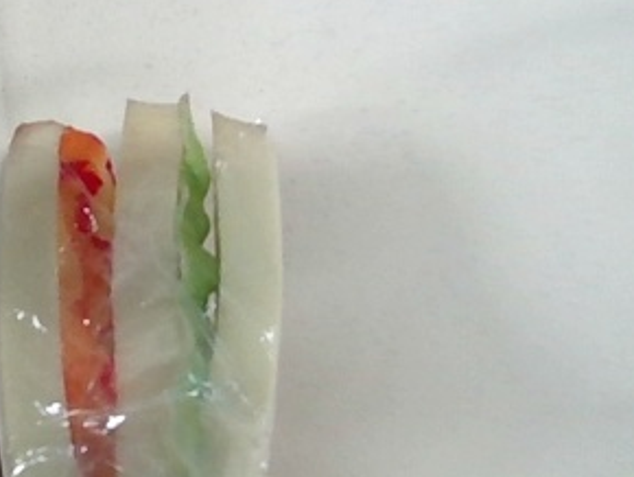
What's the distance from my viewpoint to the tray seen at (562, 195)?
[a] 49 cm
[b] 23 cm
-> [b] 23 cm
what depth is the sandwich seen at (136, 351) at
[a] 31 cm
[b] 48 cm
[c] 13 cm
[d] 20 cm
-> [c] 13 cm
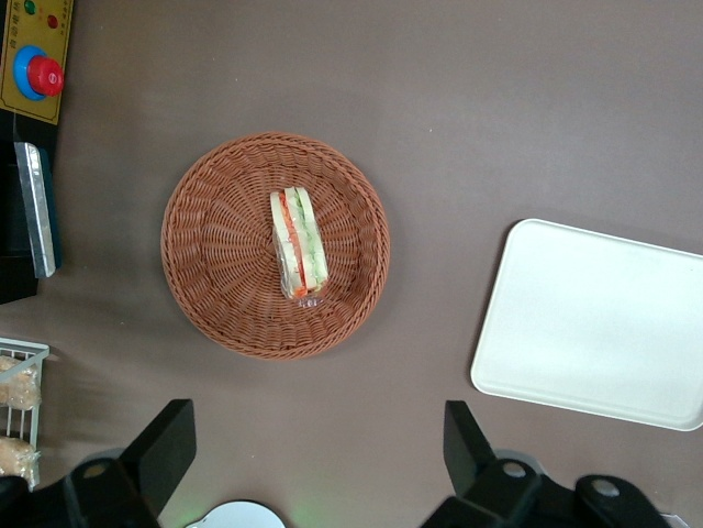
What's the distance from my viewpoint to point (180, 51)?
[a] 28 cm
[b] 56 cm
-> [b] 56 cm
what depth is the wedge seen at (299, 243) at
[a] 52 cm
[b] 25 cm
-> [a] 52 cm
